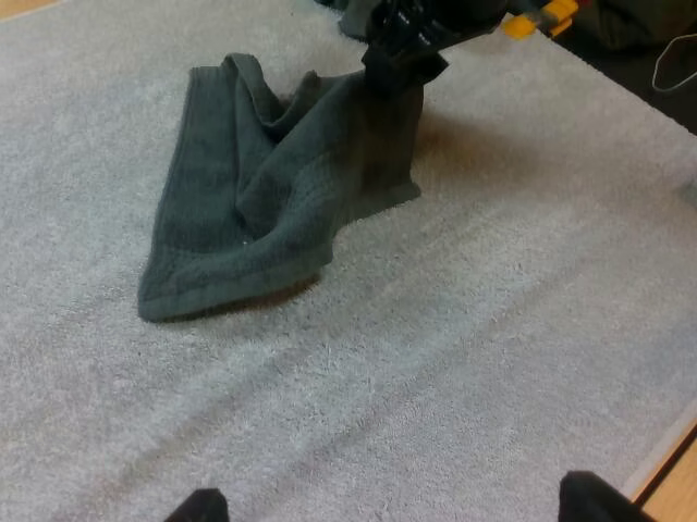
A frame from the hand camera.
How much distance separates the camera from the spot at <320, 281> (cm)? Reply in plain English. Close to 46.9cm.
Taking the spot at <90, 384> as the closer one, how much farther is the spot at <200, 146> (cm)? Reply in plain English. Roughly 12.1cm.
How far from the camera would you say the spot at <39, 364> is (cm)? Reply in plain English. Maybe 40.2cm.
What is the distance between the spot at <26, 397> and the spot at <90, 384>, measured point to point (cm)? Reply in plain English. Straight line: 3.5cm.
Has the spot at <301, 252> got more than 70cm of space between it and the camera? Answer yes or no. No
The spot at <26, 397>: more than 50cm from the lens or not? Answer yes or no. No
How far into the scene is the spot at <530, 394>, counting from the camera (cm)? Reply in plain English. 44.1cm.
